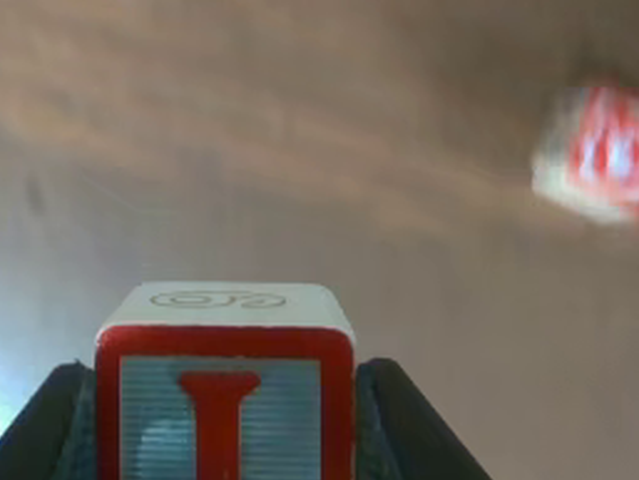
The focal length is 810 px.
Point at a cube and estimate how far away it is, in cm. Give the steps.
Location: (225, 356)
Edges: (98, 433), (351, 433)
Apparent size = 351 - 98 = 253 px
True size ~ 2.5 cm
Distance = focal length * true size / apparent size = 810 * 2.5 / 253 = 8.0 cm
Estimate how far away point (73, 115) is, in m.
0.30
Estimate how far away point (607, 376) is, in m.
0.28
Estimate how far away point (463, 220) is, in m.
0.29
